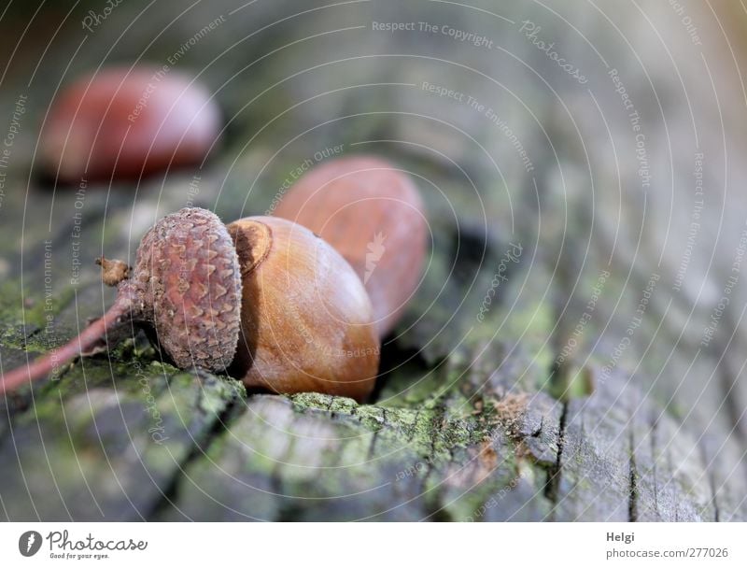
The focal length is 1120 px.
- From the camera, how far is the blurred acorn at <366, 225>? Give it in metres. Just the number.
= 0.134
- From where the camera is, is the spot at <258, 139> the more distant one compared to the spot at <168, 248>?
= yes
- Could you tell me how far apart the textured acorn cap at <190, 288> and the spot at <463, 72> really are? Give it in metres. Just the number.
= 0.092
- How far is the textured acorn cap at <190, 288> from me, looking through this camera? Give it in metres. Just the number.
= 0.102
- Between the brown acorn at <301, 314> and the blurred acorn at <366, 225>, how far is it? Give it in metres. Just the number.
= 0.028
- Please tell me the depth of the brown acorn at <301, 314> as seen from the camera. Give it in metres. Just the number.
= 0.108
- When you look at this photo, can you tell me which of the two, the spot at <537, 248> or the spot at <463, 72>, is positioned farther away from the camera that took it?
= spot at <463, 72>
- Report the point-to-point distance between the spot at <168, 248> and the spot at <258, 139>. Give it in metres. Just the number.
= 0.075
